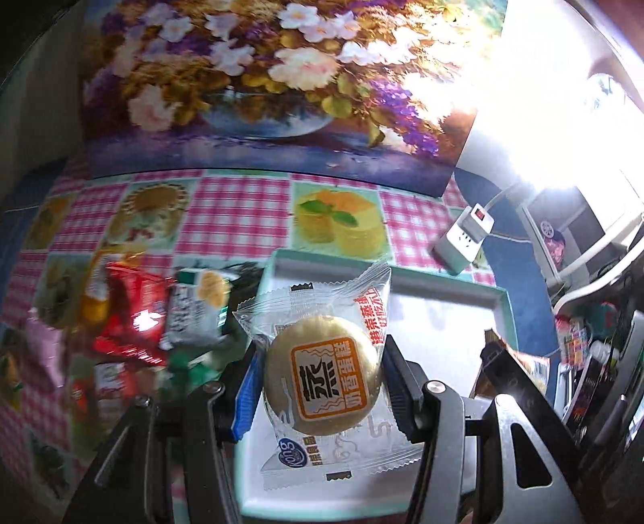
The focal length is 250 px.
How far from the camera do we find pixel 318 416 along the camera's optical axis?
0.275 feet

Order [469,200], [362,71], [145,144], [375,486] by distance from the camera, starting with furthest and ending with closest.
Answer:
[469,200]
[145,144]
[362,71]
[375,486]

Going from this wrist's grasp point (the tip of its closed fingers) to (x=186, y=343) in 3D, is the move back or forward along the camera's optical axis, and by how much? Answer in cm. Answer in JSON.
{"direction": "forward", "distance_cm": 5.1}

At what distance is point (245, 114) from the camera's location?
0.814 ft

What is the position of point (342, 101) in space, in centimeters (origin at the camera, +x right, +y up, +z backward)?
(2.6, 21.3, -24.5)

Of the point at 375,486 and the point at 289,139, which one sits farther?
the point at 289,139

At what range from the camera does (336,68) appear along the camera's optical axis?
0.212 m

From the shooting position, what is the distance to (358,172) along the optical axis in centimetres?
32.2

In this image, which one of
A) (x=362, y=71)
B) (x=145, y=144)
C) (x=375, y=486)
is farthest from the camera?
(x=145, y=144)

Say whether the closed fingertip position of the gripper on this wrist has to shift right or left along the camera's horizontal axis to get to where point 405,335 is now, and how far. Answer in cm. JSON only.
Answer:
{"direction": "right", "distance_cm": 8.7}

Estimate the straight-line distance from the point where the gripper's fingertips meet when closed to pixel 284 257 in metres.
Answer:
0.116

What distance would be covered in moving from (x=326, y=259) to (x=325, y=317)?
5.41 inches

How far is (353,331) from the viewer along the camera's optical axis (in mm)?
94

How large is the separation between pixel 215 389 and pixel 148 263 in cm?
21.8

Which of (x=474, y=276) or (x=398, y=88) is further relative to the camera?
(x=474, y=276)

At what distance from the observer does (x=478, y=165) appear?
41.8 cm

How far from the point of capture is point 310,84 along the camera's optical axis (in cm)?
22.7

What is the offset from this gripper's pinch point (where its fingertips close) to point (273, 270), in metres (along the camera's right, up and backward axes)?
(-0.044, 0.041, -0.101)

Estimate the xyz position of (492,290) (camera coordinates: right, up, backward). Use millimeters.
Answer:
(218, -17, -258)

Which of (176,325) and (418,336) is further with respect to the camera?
(418,336)

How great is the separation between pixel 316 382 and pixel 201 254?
206 mm

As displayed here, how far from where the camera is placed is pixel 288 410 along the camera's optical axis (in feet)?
0.284

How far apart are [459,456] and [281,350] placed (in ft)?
0.242

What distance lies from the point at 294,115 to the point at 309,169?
8.0 centimetres

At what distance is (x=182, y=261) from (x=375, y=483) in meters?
0.292

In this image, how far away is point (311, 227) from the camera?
0.279 m

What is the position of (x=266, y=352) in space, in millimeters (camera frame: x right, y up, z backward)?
(-23, -32, -101)
